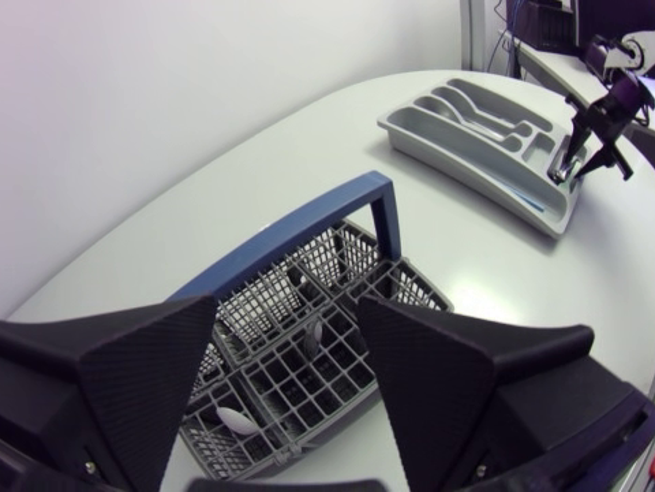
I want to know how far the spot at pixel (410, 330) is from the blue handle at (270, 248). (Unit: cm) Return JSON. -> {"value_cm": 9.4}
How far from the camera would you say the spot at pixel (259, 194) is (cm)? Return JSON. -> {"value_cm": 51.7}
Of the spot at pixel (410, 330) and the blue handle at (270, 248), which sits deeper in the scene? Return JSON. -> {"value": "blue handle at (270, 248)"}
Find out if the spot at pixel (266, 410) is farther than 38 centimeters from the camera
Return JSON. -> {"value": false}
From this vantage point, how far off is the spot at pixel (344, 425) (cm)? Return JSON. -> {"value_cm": 27.3}
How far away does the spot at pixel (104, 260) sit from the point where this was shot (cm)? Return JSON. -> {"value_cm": 47.6}
